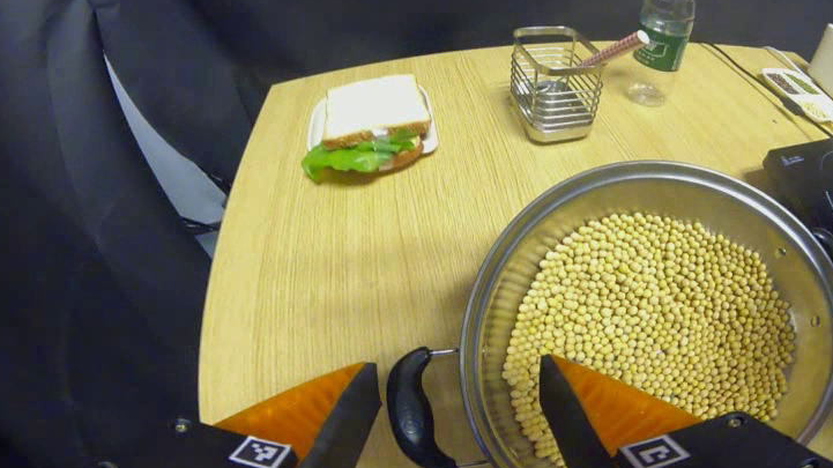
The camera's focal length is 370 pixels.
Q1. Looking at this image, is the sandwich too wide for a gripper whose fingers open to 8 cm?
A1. yes

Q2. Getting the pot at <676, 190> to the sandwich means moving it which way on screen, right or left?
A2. left

